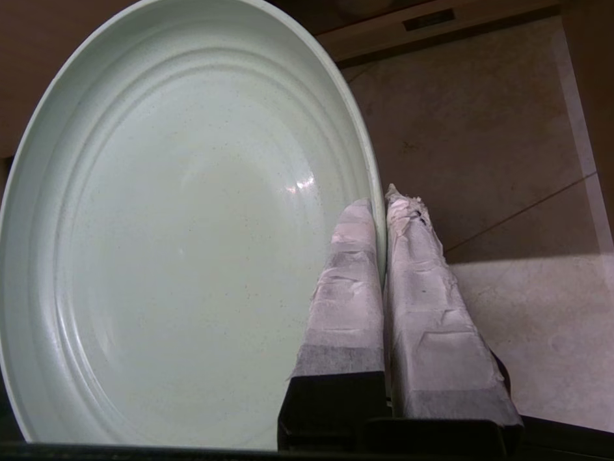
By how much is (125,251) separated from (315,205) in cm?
9.9

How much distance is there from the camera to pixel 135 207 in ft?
0.670

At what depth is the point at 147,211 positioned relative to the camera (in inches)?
7.94

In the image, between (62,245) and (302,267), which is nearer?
(302,267)

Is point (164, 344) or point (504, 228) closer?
point (164, 344)

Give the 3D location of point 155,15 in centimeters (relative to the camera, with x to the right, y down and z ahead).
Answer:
(-6.2, -8.9, 17.9)

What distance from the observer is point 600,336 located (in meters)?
0.540

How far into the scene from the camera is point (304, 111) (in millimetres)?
166

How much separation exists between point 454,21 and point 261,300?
0.558 m

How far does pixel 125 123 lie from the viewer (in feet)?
0.671

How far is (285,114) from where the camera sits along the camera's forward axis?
0.171m

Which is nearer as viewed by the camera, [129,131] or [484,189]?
[129,131]

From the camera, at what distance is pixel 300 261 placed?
0.167m

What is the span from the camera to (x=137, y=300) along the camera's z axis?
20.1 centimetres

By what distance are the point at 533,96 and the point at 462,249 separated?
249 millimetres

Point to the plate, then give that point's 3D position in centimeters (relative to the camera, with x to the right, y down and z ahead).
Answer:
[181,217], at (-5.6, -0.6, 19.4)

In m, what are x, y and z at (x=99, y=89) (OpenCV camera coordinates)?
(-0.094, -0.064, 0.201)

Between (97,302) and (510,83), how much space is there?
61.7 centimetres
